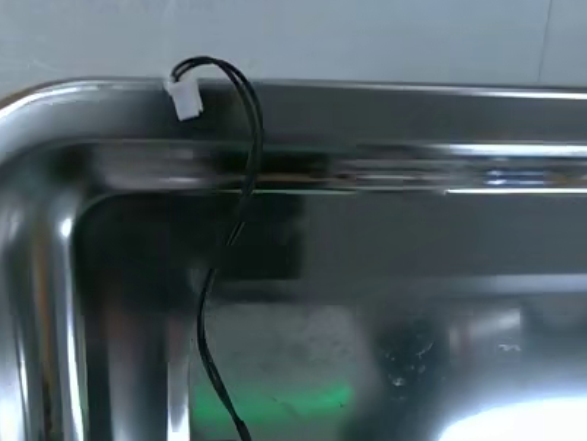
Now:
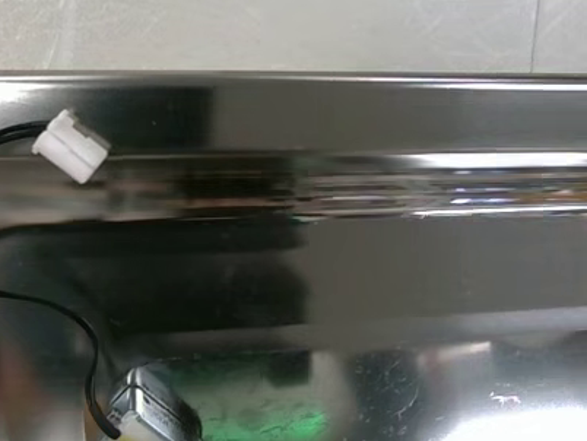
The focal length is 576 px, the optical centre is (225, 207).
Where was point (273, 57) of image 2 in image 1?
[326, 65]
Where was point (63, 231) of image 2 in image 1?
[159, 197]
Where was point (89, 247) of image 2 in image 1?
[178, 210]
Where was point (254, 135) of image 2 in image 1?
[315, 126]
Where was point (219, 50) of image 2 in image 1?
[284, 59]
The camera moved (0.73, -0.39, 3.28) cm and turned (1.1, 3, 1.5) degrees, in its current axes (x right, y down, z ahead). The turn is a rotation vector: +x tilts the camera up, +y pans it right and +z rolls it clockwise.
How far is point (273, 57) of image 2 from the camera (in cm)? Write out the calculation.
In image 1: (326, 65)
Lens distortion: small
With the camera's turn undone = (326, 65) rotated by (-1.1, -3, -1.5) degrees = (291, 76)
Parallax in y = 76 - 57 = 19 px
Pixels from centre = 76 - 207 = -131 px
Depth = (focal length · move down - pixels from centre · move ahead) / parallax = (576 · (-0.39) - (-131) · 3.28) / 19 = (-224.64 - (-429.68)) / 19 = 205.04 / 19 = 10.8 cm
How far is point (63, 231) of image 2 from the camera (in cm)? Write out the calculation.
In image 1: (159, 197)
Lens distortion: small
With the camera's turn undone = (159, 197) rotated by (-1.1, -3, -1.5) degrees = (128, 210)
Parallax in x = 128 - 63 = 65 px
Pixels from centre = 128 - 225 = -97 px
Depth = (focal length · move right - pixels from centre · move ahead) / parallax = (576 · 0.73 - (-97) · 3.28) / 65 = (420.48 - (-318.16)) / 65 = 738.64 / 65 = 11.4 cm
